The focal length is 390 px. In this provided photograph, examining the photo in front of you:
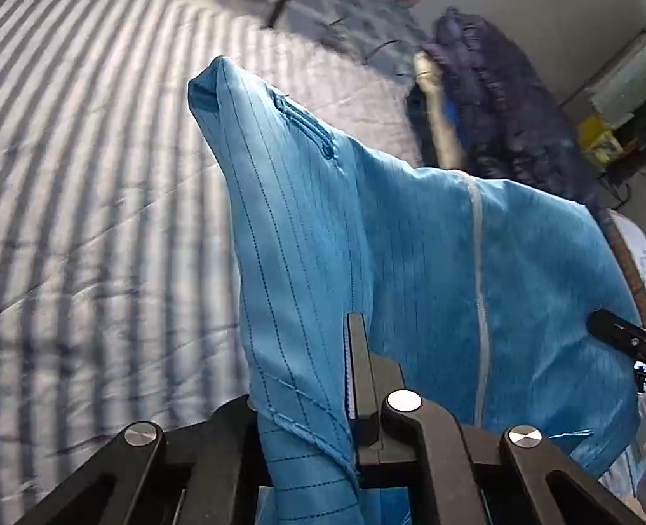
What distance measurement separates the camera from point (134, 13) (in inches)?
12.94

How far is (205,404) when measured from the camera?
209 mm

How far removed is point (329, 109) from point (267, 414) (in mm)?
423

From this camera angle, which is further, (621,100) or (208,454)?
(621,100)

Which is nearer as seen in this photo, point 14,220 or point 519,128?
point 14,220

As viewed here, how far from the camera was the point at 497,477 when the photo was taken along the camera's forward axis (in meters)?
0.065

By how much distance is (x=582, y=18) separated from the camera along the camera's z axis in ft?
4.598

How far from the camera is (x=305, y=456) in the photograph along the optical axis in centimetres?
7.0

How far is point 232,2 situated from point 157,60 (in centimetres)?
23.3

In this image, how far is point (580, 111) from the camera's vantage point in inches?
66.47

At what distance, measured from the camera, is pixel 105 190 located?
0.233 m

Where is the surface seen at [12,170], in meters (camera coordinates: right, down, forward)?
(-0.212, -0.055, 0.194)

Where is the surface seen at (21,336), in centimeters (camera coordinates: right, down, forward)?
(-16.5, 4.6, 16.1)

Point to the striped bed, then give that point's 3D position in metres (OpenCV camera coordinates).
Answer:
(11, 204), at (-0.200, -0.031, 0.186)

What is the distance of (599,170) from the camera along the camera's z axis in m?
1.979

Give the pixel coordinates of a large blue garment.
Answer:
(425, 256)

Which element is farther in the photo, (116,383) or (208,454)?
(116,383)

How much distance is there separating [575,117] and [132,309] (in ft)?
7.630

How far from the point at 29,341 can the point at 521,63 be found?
0.632 meters
